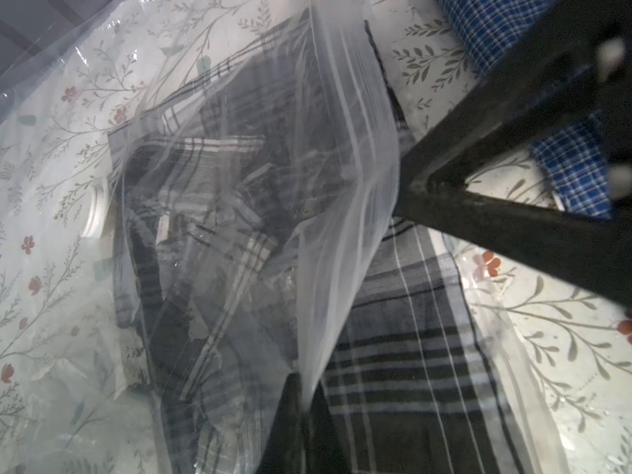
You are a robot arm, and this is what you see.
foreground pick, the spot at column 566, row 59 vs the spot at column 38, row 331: spot at column 566, row 59
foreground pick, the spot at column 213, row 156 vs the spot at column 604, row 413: spot at column 604, row 413
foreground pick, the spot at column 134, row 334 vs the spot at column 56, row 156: spot at column 134, row 334
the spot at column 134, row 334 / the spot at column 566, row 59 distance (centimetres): 26.3
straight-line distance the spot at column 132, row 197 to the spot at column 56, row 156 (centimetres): 11.5
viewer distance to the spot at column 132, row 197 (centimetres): 21.5
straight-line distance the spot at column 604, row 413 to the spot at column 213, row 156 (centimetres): 27.9
